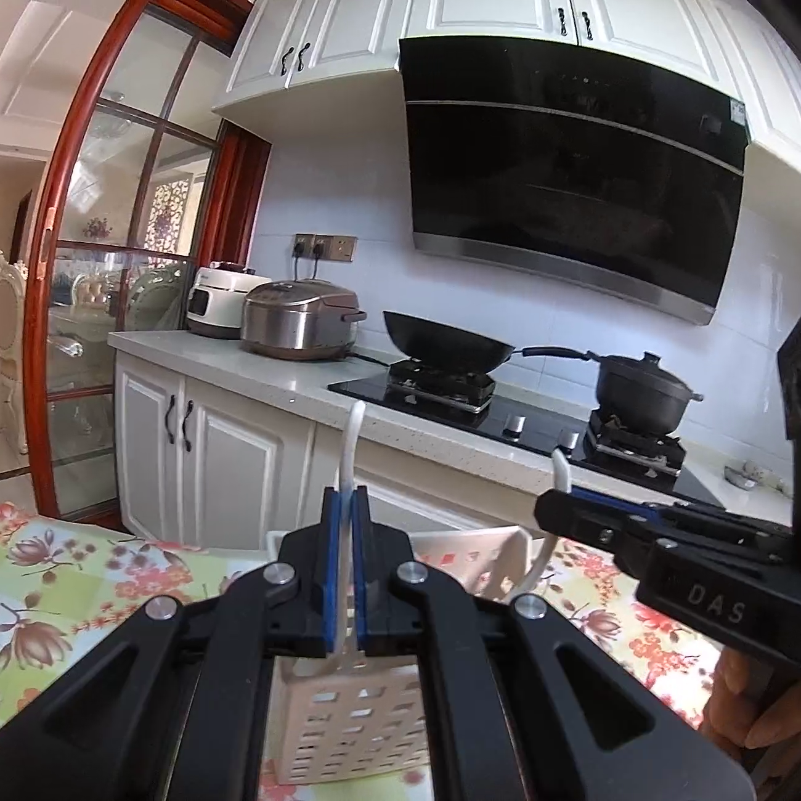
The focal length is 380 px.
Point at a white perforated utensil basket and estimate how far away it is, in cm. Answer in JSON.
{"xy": [345, 716], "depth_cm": 10.8}
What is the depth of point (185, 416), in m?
0.867
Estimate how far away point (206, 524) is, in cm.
90.8
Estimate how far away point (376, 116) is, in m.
0.956
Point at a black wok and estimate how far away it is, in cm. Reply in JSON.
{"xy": [440, 345], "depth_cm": 73.5}
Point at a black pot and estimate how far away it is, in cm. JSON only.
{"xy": [649, 398], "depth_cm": 55.4}
